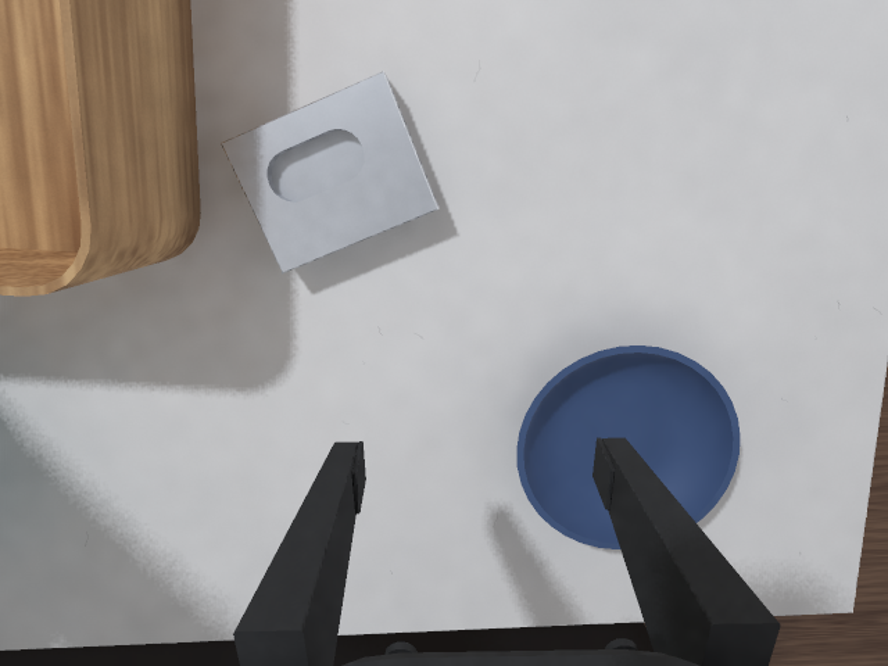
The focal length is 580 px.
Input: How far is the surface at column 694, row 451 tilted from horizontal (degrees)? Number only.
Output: 38
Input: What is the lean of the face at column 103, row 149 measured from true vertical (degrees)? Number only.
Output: 0
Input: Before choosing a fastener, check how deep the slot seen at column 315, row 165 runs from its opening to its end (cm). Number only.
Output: 0.6
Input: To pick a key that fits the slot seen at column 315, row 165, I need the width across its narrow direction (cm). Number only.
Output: 1.9
